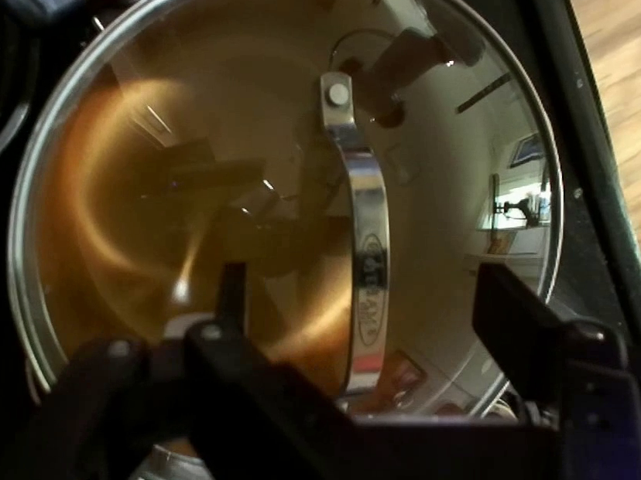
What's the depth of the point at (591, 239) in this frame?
Approximately 17.5 in.

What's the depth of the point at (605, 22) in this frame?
Approximately 60.1 in.

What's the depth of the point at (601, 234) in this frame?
Approximately 17.5 in.

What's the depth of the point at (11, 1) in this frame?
Approximately 6.5 in.

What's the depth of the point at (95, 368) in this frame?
Approximately 4.0 in.

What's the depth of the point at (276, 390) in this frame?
Approximately 3.7 in.

